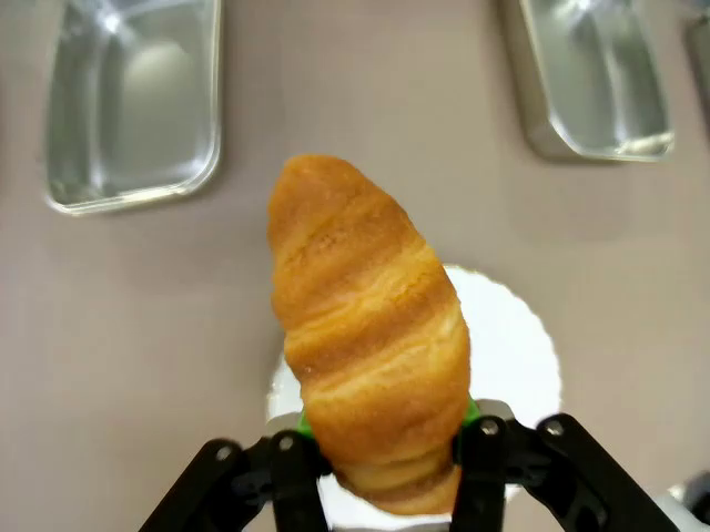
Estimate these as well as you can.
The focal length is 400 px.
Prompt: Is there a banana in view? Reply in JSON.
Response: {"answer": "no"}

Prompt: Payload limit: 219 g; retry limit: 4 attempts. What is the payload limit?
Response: The payload limit is 219 g.

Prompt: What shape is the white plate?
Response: Round

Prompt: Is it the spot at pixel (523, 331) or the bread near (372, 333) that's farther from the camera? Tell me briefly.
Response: Looks like the spot at pixel (523, 331).

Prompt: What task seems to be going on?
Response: A gripper seems to be moving a croissant to or from a plate.

